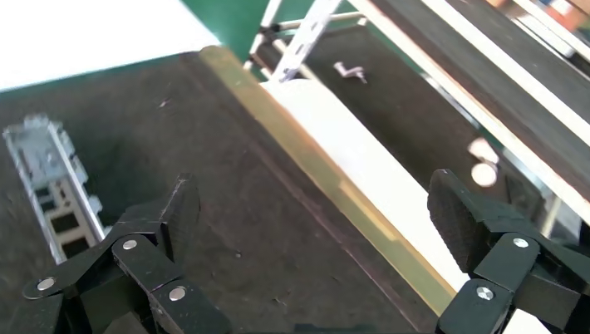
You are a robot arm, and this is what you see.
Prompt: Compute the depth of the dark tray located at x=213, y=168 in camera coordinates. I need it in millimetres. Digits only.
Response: 307

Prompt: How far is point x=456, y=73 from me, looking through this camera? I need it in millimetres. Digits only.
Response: 803

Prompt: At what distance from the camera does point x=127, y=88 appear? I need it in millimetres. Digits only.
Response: 316

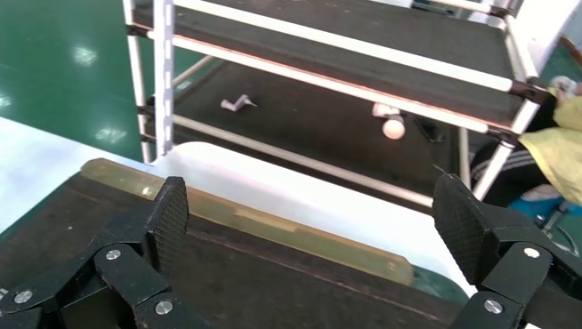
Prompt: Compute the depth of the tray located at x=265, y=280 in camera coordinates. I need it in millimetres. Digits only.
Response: 410

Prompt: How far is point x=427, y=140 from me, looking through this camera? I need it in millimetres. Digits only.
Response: 1450

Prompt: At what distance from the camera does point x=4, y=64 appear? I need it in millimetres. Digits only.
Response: 2008

